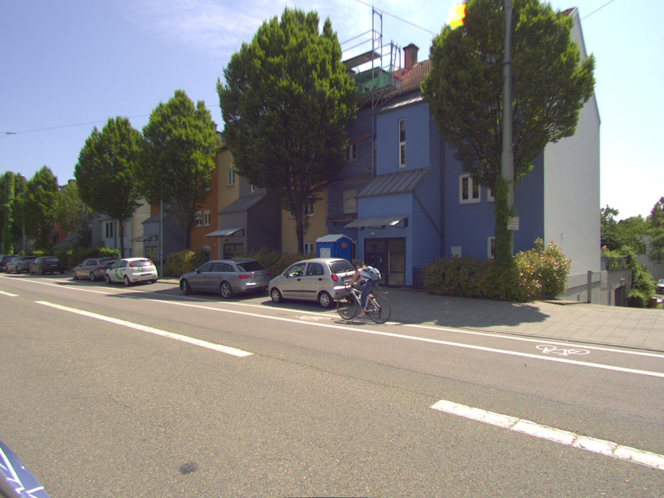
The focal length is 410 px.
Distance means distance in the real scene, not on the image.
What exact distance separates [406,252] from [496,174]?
4.60 metres

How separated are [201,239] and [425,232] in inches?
813

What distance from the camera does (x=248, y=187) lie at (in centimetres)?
2672

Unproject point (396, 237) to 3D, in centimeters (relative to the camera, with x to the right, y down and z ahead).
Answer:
(272, -47, 1745)

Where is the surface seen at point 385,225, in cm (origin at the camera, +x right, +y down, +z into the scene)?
(216, -91, 1664)

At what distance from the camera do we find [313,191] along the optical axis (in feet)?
70.8

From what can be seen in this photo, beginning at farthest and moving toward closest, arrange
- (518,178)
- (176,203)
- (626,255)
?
(626,255)
(176,203)
(518,178)

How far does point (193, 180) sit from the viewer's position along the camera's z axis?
88.4 feet

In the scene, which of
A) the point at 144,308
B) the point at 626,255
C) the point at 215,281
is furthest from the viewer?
the point at 626,255

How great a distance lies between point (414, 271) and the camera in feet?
55.1

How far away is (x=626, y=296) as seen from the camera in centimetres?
3334

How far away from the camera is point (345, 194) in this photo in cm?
2264

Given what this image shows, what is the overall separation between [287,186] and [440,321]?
1203cm

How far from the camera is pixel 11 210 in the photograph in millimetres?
52167

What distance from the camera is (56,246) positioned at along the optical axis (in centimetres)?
4564

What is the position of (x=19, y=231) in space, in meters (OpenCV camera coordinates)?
(-40.11, -2.23, 52.97)

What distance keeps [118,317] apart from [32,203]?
45445 millimetres

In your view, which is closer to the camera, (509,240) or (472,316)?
(472,316)

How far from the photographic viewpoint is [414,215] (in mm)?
17022

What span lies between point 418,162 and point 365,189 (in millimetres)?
4099

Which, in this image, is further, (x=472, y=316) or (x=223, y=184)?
(x=223, y=184)

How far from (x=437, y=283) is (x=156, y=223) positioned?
24886mm
